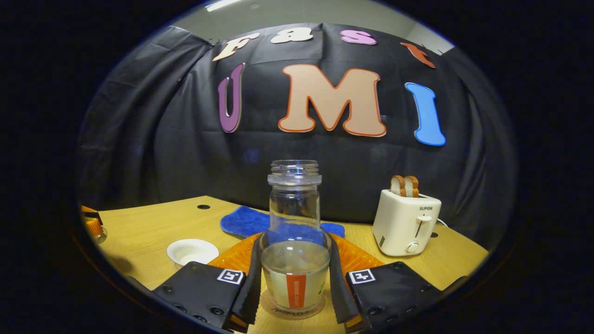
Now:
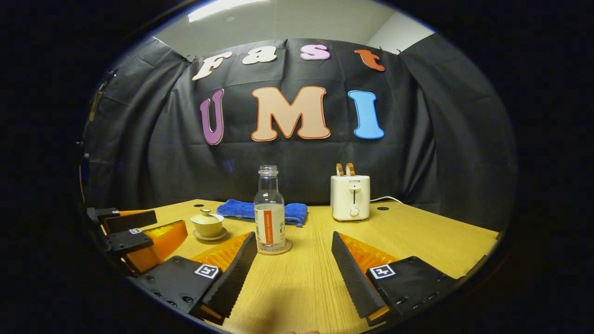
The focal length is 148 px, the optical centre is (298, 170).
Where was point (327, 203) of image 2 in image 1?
[369, 222]
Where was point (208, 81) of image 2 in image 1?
[230, 61]
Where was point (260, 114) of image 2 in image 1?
[292, 96]
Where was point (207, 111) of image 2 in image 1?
[225, 91]
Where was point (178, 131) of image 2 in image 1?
[188, 115]
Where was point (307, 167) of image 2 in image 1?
[353, 174]
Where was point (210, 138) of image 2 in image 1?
[226, 123]
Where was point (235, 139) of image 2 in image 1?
[256, 127]
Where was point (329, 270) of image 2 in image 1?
out of view
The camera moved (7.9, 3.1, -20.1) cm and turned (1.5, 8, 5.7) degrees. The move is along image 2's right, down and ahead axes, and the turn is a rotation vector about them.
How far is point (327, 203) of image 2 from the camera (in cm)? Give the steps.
Match in image 1: (369, 222)
Lens distortion: too large to triangulate
Estimated depth ≈ 72.7 cm
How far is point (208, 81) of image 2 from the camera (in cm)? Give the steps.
Match in image 1: (230, 61)
Lens distortion: too large to triangulate
Estimated depth ≈ 70.7 cm
